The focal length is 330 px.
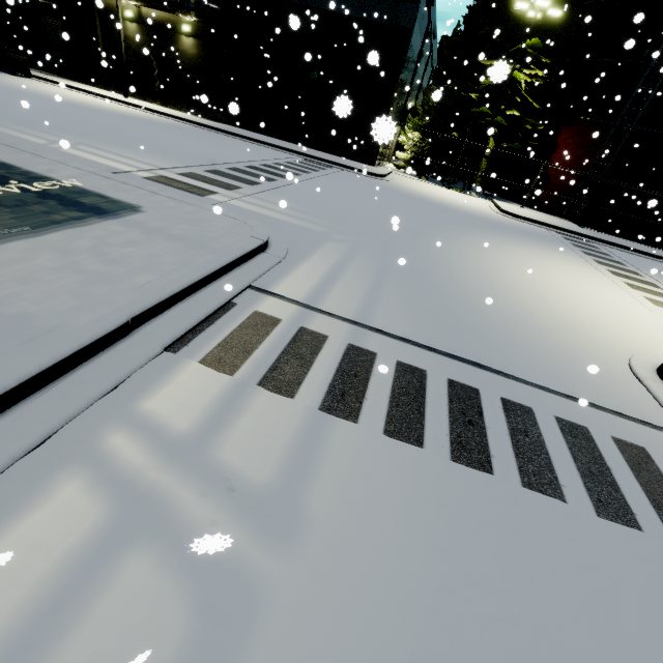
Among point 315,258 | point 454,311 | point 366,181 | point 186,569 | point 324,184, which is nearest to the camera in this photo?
point 186,569

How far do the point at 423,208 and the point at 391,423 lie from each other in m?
13.7

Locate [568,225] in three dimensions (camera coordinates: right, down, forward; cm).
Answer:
(1460, -655, 2045)

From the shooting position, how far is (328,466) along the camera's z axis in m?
2.86

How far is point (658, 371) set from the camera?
5.84 meters

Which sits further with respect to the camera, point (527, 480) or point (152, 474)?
point (527, 480)

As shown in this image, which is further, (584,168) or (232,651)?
(584,168)

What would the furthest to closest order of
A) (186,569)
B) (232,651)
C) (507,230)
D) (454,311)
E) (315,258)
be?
(507,230)
(315,258)
(454,311)
(186,569)
(232,651)

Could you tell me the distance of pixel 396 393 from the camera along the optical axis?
393 cm

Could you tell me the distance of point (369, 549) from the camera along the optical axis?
238 centimetres

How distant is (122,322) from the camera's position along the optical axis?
11.2 ft

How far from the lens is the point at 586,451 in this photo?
3840mm

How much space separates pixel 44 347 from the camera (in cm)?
284

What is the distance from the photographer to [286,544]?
7.49 feet

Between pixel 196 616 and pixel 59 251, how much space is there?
4526mm

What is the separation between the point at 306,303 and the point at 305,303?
0.02 meters

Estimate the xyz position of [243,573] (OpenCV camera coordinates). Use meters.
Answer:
(-0.55, 1.52, 2.09)

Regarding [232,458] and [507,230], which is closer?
[232,458]

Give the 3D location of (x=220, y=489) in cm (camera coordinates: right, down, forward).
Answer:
(-83, 118, 248)

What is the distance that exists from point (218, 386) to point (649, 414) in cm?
590

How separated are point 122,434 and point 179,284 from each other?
2.11m

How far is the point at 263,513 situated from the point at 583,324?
25.8 ft

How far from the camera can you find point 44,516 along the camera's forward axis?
2.09 m
